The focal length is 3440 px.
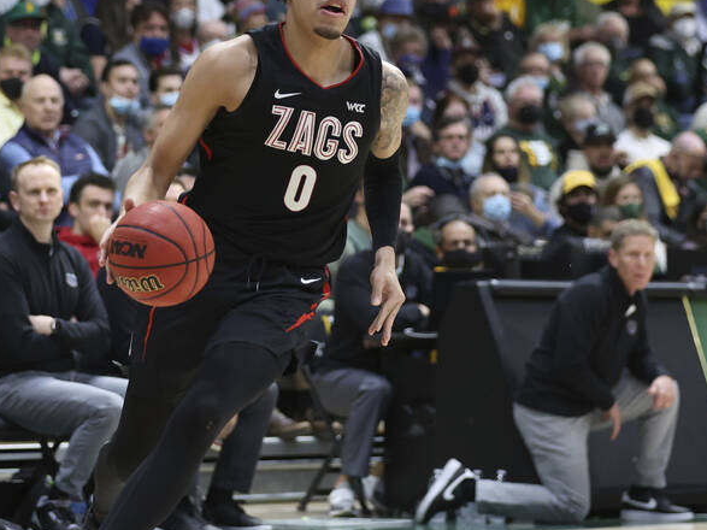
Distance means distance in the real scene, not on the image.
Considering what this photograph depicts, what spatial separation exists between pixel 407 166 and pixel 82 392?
9.12 meters

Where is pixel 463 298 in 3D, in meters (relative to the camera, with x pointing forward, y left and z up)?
(19.18, -0.61, -0.18)

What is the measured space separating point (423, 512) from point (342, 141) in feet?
28.0

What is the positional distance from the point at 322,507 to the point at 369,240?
2.21 meters

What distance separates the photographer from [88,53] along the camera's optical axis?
26681 millimetres

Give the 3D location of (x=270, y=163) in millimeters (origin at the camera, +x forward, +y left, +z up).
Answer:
(9926, 240, 293)

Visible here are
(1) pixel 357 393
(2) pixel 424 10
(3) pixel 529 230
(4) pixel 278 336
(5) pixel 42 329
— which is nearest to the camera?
(4) pixel 278 336

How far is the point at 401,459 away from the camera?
1960 centimetres

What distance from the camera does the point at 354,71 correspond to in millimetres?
10237

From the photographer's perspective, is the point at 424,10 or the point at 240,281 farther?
the point at 424,10

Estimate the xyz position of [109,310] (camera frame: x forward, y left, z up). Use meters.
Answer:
(17.53, 1.25, -0.23)

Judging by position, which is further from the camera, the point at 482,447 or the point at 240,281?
the point at 482,447

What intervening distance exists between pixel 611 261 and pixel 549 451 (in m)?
1.07

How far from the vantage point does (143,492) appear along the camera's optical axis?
9.00m

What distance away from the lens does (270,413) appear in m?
17.6

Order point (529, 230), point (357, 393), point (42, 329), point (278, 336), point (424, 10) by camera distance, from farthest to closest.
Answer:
1. point (424, 10)
2. point (529, 230)
3. point (357, 393)
4. point (42, 329)
5. point (278, 336)

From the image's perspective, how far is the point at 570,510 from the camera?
717 inches

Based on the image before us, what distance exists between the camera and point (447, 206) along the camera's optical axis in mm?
22808

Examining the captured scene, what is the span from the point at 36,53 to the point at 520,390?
25.3 ft

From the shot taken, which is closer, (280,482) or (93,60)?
(280,482)

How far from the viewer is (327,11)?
993 centimetres

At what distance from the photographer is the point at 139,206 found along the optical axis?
939 centimetres

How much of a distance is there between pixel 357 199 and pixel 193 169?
1977 mm
